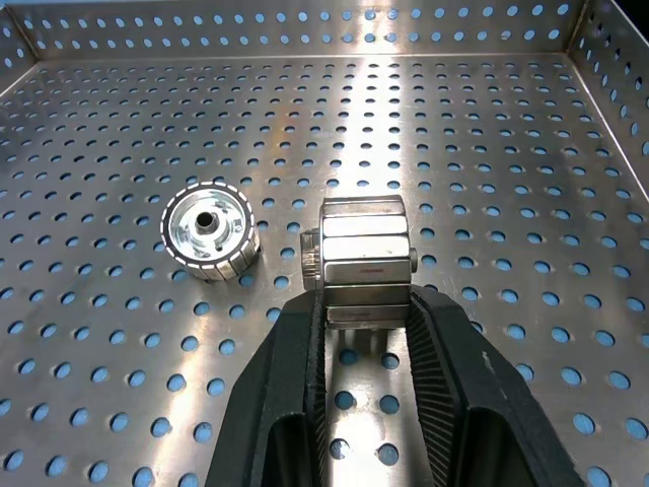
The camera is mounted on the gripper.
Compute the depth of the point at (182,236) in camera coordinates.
about 15.2 cm

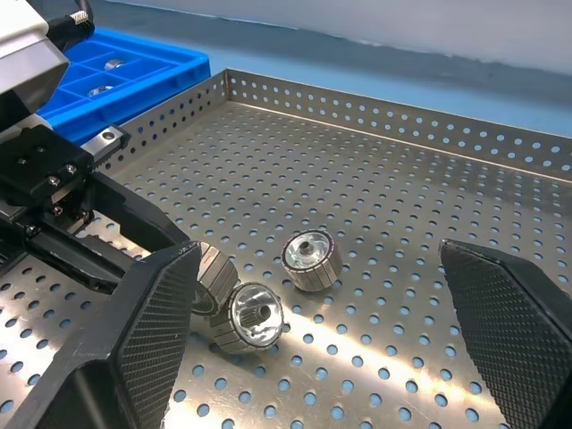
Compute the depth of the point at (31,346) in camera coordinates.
about 21.2 cm

